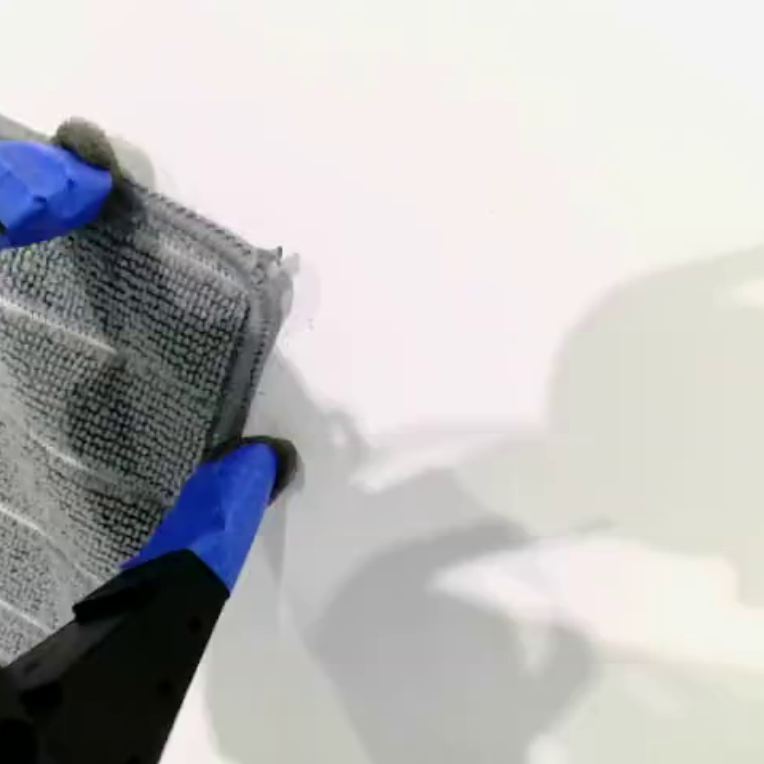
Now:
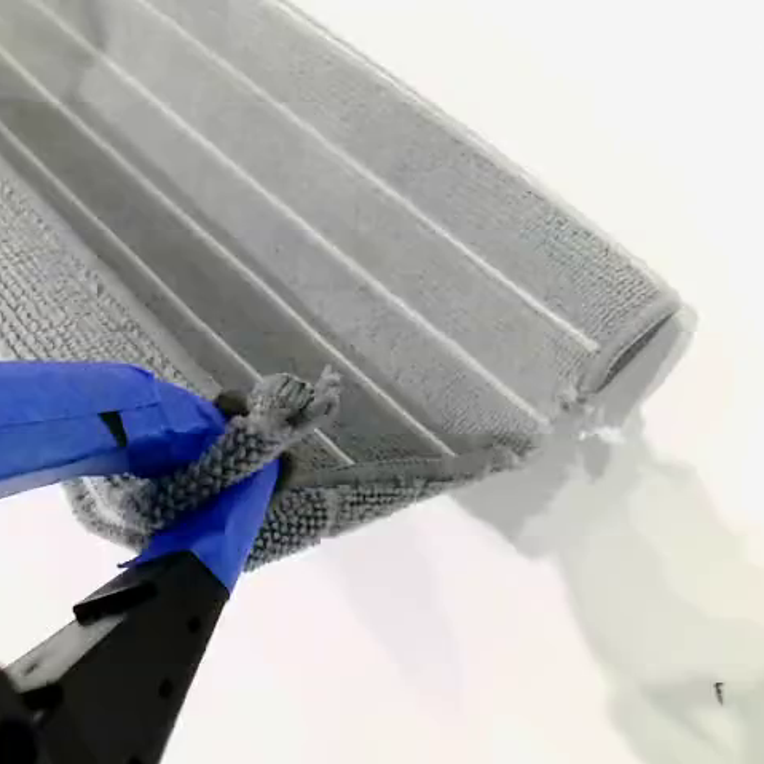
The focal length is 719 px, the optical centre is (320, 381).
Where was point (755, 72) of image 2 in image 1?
out of view
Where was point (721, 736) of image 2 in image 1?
out of view
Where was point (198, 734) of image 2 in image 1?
out of view
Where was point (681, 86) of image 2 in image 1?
out of view
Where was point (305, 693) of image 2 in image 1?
out of view
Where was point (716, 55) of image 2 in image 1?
out of view
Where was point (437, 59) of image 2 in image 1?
out of view
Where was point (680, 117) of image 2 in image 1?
out of view
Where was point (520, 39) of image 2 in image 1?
out of view
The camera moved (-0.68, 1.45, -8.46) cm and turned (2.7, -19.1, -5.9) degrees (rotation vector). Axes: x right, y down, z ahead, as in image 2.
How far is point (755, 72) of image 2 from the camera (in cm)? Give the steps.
Match in image 1: out of view, so can't triangulate
Depth by eye ≈ 16.9 cm
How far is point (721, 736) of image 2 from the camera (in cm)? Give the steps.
Match in image 1: out of view, so can't triangulate
Depth by eye ≈ 19.5 cm
